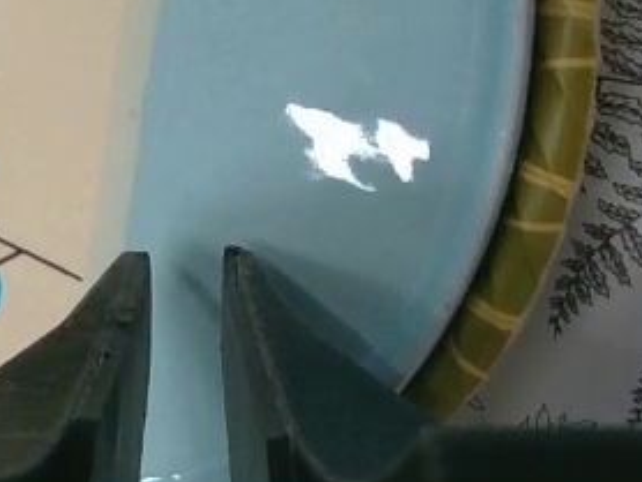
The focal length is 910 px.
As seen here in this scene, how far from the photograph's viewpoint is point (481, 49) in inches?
4.80

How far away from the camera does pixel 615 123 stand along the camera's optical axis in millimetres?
145

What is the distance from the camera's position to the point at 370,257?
0.444 feet

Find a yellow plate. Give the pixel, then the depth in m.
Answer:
[555,54], 0.119 m

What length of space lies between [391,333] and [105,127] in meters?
0.063

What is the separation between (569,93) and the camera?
0.394ft

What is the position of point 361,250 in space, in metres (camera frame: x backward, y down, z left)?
(-0.136, 0.001, -0.006)

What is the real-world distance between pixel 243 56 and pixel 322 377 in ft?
0.210

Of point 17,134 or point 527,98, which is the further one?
point 17,134

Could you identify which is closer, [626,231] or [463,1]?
[463,1]

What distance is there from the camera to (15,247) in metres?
0.176

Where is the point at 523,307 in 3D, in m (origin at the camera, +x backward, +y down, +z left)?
(-0.130, 0.009, -0.027)

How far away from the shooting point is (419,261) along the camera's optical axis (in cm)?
13.2

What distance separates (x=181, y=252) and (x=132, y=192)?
0.047 feet

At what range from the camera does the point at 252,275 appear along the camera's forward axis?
12.9 cm

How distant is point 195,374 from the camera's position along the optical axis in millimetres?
157

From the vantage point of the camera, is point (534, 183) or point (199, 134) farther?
point (199, 134)

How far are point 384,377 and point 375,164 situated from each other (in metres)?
0.031
